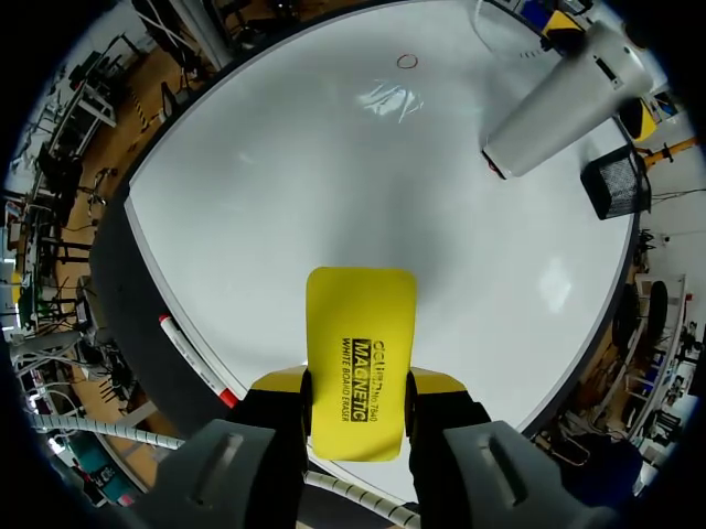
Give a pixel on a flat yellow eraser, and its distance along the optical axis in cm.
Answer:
[361, 343], 9.1 cm

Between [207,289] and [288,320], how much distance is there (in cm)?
8.5

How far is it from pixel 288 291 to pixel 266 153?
0.129 meters

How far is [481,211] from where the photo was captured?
18.6 cm

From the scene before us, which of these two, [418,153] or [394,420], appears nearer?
[394,420]

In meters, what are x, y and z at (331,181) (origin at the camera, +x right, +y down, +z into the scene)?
(-0.023, -0.075, 0.186)

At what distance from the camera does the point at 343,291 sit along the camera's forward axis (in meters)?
0.092

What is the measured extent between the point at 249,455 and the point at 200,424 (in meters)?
0.249

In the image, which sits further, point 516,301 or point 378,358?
point 516,301

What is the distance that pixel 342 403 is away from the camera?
0.091 metres

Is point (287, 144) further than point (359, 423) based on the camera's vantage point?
Yes

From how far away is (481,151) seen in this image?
0.187 metres

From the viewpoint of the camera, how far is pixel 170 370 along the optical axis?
0.591 ft

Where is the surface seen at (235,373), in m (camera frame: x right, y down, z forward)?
(-0.116, 0.098, 0.182)

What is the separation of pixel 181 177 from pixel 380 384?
26.9cm

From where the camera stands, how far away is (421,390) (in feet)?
0.260

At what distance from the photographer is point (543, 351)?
184 mm

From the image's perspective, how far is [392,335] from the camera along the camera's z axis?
0.091 m
